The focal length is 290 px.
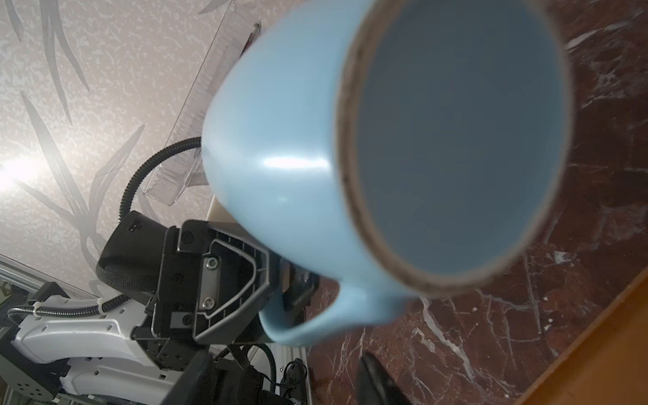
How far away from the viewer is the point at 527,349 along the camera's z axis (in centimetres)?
24.3

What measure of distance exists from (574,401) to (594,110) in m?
0.222

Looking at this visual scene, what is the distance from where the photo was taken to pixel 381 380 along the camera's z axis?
0.263 ft

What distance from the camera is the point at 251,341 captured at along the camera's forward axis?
0.158m

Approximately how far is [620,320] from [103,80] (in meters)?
0.758

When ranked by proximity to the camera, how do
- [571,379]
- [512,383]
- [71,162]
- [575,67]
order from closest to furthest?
[571,379]
[512,383]
[575,67]
[71,162]

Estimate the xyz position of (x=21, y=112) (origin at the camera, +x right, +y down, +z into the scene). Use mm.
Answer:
(-628, -176, 505)

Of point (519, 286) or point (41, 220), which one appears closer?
point (519, 286)

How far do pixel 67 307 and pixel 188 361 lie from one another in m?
0.219

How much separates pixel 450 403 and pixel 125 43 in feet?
2.348

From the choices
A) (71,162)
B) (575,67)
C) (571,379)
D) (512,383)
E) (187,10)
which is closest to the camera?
(571,379)

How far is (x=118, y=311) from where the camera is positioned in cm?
28.6

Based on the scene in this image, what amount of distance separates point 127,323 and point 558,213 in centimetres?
41.5

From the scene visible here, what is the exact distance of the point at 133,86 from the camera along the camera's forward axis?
532mm

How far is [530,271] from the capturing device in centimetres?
26.9

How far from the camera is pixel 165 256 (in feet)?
0.553

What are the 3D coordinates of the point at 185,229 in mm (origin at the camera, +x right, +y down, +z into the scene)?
(-86, 16, 166)

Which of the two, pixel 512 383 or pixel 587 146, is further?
pixel 587 146

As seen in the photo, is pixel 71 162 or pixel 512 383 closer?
pixel 512 383

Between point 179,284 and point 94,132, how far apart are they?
57.8 cm

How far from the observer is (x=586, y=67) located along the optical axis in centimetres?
31.4

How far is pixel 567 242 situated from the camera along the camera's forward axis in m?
0.256

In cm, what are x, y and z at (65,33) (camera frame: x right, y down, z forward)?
(-50.0, -30.7, 48.2)
